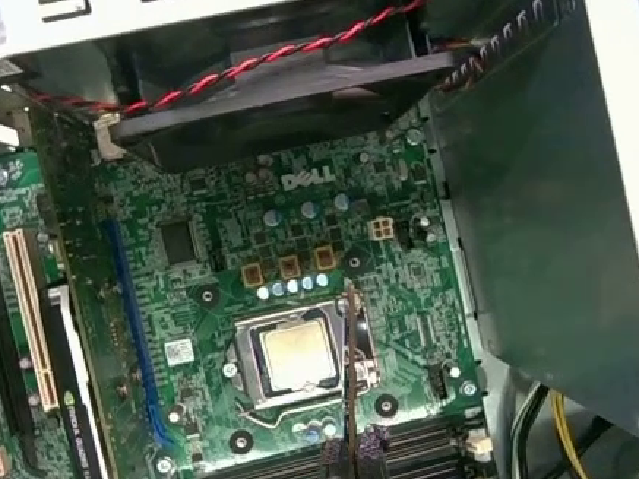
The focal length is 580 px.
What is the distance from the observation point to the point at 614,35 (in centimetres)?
15.5

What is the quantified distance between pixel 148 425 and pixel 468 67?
21.3 cm

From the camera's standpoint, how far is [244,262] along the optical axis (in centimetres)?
28.7

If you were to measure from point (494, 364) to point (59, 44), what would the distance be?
0.856 ft

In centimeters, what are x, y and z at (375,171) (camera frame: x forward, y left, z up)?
(29.3, -2.8, 3.4)

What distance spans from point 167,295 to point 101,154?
0.076m

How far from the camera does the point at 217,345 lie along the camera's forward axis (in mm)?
286

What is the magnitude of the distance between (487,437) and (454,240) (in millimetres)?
100

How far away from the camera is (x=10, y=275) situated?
0.276 metres

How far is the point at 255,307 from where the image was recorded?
28.6 centimetres

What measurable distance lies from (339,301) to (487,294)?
7.2 cm

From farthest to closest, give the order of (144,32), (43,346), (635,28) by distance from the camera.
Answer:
(43,346), (635,28), (144,32)

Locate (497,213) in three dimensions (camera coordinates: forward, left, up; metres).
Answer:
(0.248, -0.076, 0.011)

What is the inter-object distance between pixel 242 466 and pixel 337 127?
0.175 metres

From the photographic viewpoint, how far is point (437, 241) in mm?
295

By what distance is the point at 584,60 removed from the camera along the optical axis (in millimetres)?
161

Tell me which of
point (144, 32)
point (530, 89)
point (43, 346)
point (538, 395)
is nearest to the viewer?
point (144, 32)

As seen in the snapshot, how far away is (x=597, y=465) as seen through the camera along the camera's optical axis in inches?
12.34

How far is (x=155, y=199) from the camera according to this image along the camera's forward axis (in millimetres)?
284

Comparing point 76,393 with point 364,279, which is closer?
point 76,393

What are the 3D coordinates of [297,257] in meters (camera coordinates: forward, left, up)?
(0.288, 0.011, -0.009)

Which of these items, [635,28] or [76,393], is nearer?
[635,28]

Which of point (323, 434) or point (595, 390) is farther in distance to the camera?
point (323, 434)
